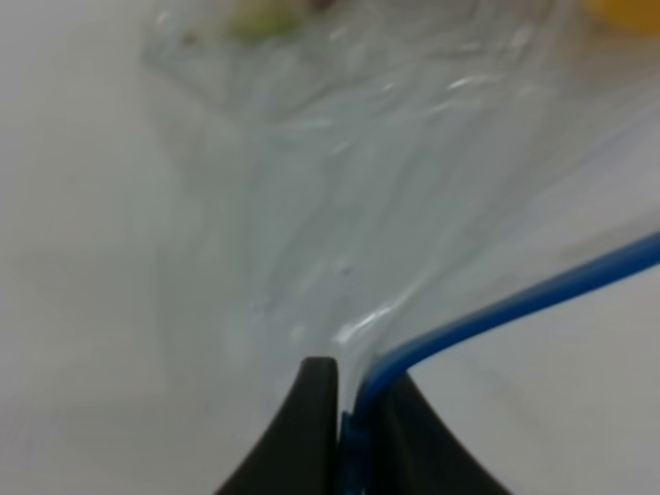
In this photo, of the spot at pixel [83, 134] and the spot at pixel [639, 337], the more distant one is the spot at pixel [83, 134].
Judging by eye, the spot at pixel [635, 155] is 166 mm from the camera.
The photo places the spot at pixel [71, 168] at a depth of 209 mm.
From where the picture was taken, the spot at pixel [121, 90] is about 206 mm away.
